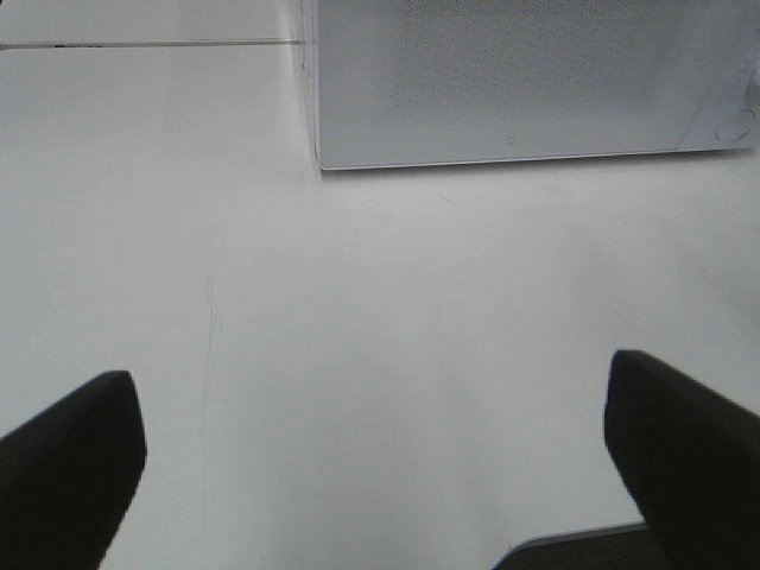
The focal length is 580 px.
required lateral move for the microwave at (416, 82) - Right.
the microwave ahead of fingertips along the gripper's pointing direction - 38.8 centimeters.
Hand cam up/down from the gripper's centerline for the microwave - Up.
